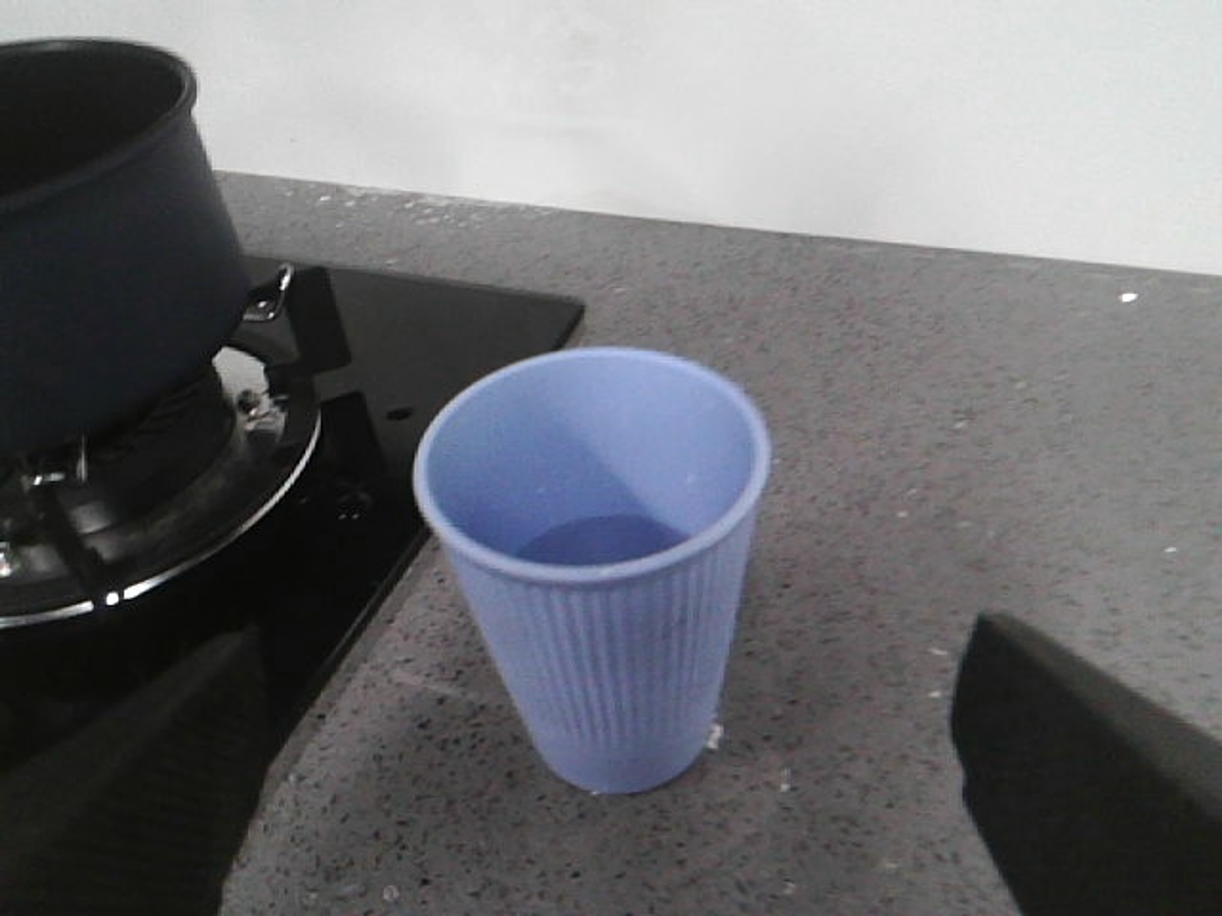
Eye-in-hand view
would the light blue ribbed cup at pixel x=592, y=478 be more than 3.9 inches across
No.
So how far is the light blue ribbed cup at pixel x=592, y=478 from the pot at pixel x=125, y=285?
6.2 inches.
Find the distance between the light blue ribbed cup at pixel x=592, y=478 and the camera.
10.3 inches.
